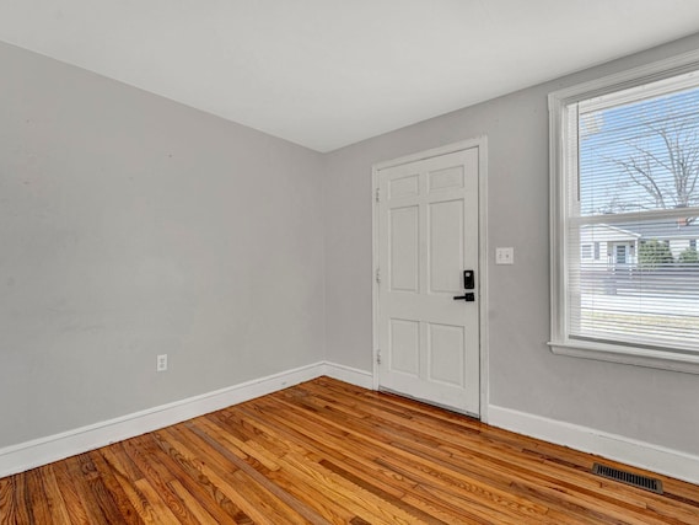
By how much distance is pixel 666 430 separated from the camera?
2.11 meters

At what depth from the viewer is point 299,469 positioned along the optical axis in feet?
7.00

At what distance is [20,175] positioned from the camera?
210 cm

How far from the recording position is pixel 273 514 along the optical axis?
5.74 feet

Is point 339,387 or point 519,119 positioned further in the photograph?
point 339,387

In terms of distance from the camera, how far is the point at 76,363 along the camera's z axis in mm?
2291

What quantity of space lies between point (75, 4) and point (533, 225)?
117 inches

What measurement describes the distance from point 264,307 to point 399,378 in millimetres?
1414

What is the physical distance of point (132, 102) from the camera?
2.56 meters

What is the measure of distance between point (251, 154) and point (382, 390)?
2.53m

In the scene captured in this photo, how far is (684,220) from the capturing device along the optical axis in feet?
6.84

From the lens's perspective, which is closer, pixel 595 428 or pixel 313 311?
pixel 595 428

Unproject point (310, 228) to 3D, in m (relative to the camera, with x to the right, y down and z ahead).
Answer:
(-0.43, -0.37, 3.85)

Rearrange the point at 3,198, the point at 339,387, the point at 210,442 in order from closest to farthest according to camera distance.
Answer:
the point at 3,198 → the point at 210,442 → the point at 339,387

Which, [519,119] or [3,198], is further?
[519,119]

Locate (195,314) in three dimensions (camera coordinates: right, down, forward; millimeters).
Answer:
(-1245, 417, 2888)

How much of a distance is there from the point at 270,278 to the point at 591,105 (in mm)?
2827

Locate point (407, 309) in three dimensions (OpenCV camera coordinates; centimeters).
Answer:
(52, 42, 329)

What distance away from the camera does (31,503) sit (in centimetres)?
180

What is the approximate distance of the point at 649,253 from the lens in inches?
86.6

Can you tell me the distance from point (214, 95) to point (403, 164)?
5.46 feet

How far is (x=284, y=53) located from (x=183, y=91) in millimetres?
944

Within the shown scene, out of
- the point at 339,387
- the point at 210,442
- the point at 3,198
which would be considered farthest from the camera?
the point at 339,387
